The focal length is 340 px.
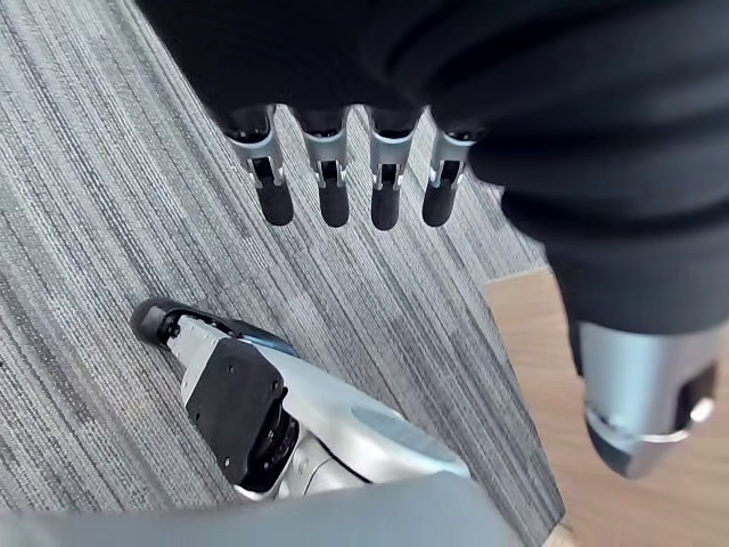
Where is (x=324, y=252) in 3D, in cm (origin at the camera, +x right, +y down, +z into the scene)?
(-7.3, -4.4, 50.2)

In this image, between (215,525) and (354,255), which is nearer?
(215,525)

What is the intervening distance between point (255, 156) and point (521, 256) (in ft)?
2.009

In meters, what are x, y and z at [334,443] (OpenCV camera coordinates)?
(-0.018, 0.073, 0.156)

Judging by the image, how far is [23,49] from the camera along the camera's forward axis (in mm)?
399

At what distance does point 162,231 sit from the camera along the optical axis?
1.380 ft

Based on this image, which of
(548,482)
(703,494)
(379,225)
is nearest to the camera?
(379,225)

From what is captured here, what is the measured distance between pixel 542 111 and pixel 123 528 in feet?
0.331

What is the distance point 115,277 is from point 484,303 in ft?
1.726

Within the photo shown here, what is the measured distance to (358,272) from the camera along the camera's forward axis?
516mm

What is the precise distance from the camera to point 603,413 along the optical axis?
61 millimetres

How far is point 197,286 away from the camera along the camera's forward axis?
42.5 cm

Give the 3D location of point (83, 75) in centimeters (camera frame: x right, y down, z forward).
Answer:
(-35.4, -25.2, 41.9)

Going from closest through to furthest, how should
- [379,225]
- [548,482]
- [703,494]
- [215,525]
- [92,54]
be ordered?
[215,525]
[379,225]
[703,494]
[92,54]
[548,482]

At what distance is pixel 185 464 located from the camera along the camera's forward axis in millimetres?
386

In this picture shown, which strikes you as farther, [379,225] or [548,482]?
[548,482]

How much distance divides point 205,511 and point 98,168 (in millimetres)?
474

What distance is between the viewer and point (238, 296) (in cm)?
44.1

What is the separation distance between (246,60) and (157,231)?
43.2cm

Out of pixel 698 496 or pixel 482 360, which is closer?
pixel 698 496

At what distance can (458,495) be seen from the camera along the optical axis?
11.8 cm

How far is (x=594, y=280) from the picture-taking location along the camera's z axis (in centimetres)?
5.0

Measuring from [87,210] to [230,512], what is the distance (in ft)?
1.486
